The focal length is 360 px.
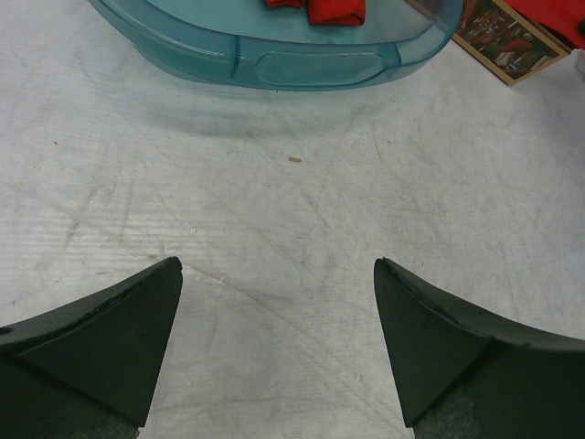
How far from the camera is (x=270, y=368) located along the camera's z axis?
244 mm

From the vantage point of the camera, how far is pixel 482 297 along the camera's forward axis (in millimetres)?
323

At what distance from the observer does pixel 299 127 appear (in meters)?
0.28

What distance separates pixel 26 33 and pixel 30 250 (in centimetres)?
13.4

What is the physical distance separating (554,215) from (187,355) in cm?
38.7

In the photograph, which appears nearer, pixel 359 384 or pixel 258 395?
pixel 258 395

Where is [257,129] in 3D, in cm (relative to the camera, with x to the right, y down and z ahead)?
(-2.5, -7.0, 26.7)

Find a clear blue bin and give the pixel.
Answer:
(303, 69)

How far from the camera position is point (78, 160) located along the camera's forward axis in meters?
0.22

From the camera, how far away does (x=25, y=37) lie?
21.9cm

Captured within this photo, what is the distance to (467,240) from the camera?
0.33m

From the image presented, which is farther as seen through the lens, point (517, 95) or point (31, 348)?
point (517, 95)

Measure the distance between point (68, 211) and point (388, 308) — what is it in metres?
0.19

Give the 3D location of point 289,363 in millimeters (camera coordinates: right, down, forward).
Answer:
(-1, 97, 250)

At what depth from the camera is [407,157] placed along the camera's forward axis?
31.4 cm

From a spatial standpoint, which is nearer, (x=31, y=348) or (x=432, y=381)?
(x=31, y=348)

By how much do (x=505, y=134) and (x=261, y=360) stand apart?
328 millimetres

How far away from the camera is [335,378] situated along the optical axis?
0.854ft
